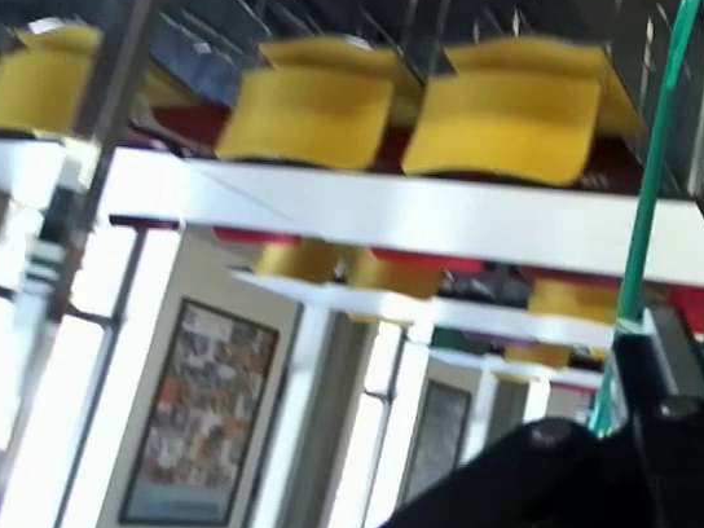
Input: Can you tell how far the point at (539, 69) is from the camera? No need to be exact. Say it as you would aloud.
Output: two hundred three centimetres
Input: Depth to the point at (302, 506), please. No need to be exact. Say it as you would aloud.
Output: six hundred thirty-three centimetres
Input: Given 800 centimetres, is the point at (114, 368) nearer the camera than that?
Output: yes
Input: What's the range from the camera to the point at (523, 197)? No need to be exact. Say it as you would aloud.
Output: two hundred thirteen centimetres
